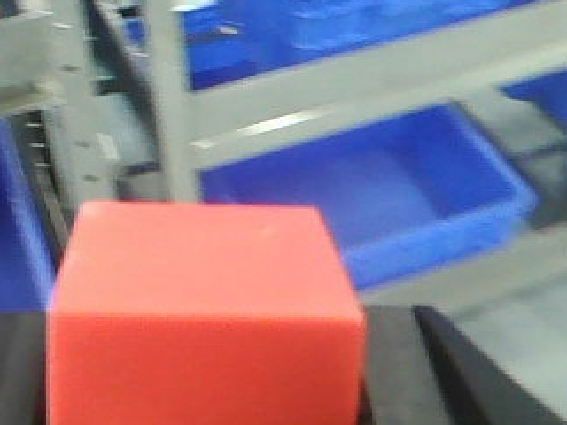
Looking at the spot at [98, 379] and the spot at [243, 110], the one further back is the spot at [243, 110].
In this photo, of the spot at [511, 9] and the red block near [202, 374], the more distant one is the spot at [511, 9].
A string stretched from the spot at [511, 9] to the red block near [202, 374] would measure 1.200 metres.
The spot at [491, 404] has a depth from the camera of 0.097 metres.
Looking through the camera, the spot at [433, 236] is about 1.381 metres away.
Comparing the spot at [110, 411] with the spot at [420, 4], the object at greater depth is the spot at [420, 4].
